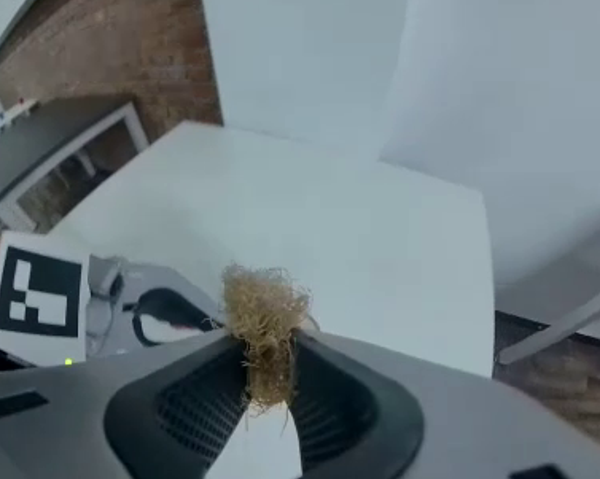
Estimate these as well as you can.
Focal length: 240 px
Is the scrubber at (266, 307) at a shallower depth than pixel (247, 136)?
yes

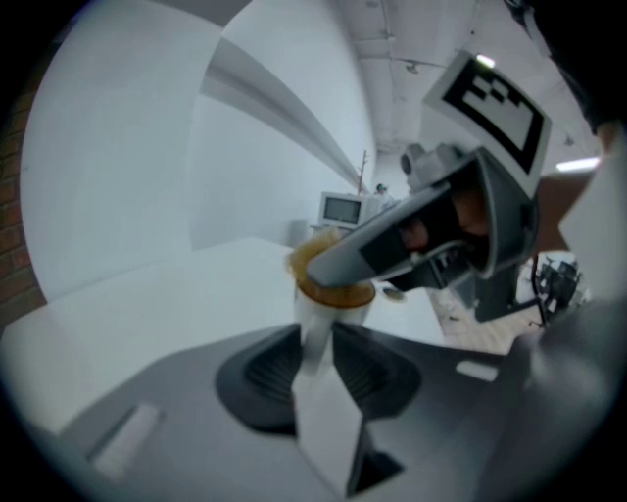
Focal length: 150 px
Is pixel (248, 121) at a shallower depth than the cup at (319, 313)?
no

